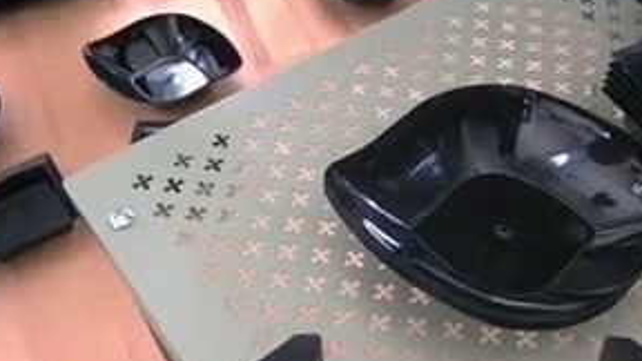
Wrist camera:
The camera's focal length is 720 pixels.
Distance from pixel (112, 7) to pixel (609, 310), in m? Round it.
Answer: 0.49 metres
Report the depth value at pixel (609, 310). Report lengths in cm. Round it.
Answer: 22 centimetres
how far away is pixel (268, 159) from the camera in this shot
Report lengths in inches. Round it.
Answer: 11 inches
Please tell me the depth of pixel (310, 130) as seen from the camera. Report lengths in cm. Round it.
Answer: 28 centimetres
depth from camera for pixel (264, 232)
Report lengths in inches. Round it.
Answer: 10 inches
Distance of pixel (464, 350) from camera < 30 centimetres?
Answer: yes
